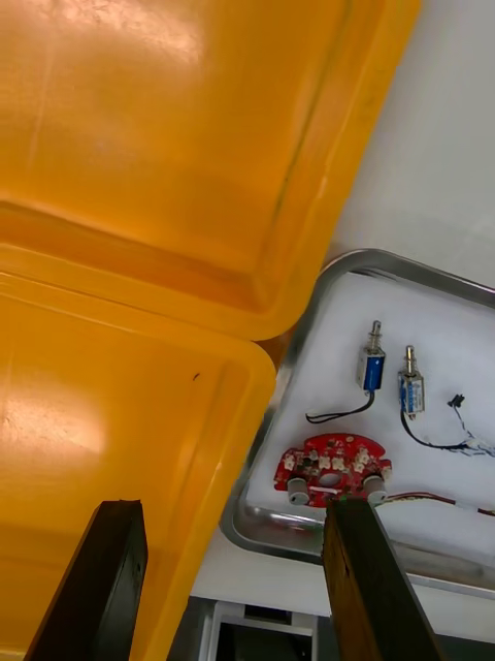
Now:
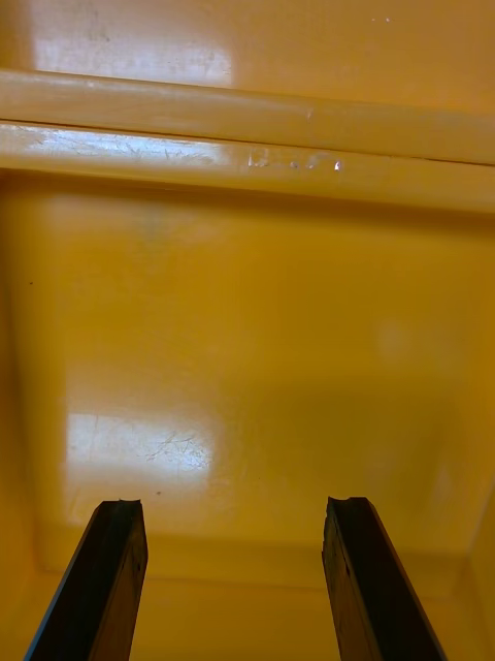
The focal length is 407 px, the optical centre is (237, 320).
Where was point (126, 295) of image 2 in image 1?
out of view
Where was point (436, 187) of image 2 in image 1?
[46, 300]
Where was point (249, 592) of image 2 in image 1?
out of view
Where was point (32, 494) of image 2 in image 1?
out of view
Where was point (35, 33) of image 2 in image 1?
out of view
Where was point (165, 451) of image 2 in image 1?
out of view
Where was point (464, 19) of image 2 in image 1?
[144, 173]
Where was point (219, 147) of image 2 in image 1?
out of view
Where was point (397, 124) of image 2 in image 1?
[16, 257]
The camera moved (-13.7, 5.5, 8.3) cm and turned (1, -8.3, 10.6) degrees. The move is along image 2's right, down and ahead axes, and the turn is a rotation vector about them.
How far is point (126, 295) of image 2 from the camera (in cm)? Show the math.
Match in image 1: out of view, so can't triangulate
Depth by eye ≈ 21.9 cm
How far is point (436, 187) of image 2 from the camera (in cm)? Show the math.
Match in image 1: (46, 300)
Lens distortion: small
Corrected for the turn = (46, 300) rotated by (-1, 8.3, -10.6) degrees = (114, 336)
Parallax in x = 114 - 436 = -322 px
Pixels from centre = 114 - 237 = -123 px
Depth = (focal length · move right - pixels from centre · move ahead) / parallax = (407 · (-13.7) - (-123) · 8.3) / (-322) = (-5575.9 - (-1020.9)) / (-322) = -4555 / (-322) = 14.1 cm
